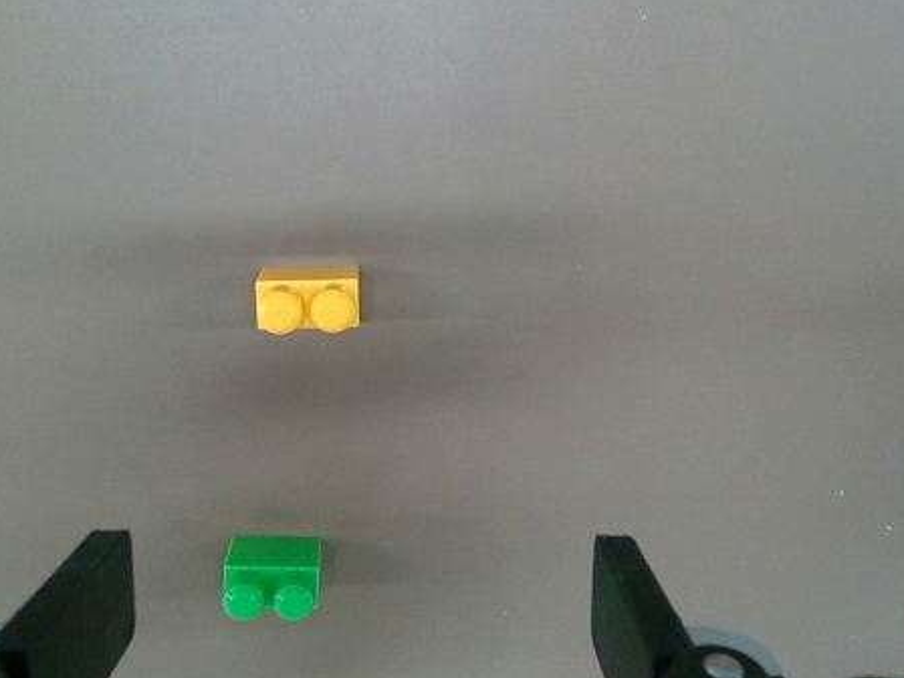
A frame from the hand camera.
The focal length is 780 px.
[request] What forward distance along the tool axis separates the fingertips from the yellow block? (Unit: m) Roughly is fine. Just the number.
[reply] 0.31
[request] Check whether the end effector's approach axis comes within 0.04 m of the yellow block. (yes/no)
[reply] no
